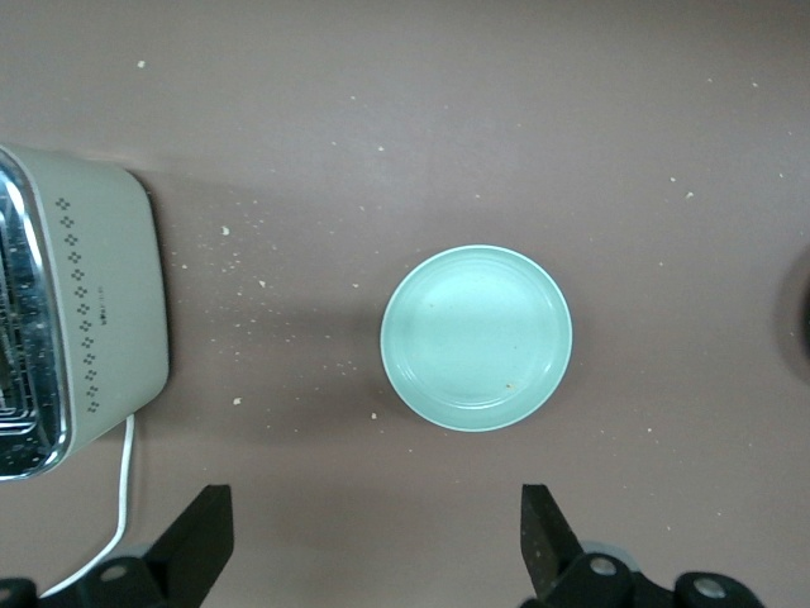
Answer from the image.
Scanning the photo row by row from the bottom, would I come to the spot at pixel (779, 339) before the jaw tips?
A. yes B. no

B.

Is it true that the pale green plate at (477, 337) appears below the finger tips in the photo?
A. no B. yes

A.

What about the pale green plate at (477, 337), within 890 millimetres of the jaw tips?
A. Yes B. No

A.

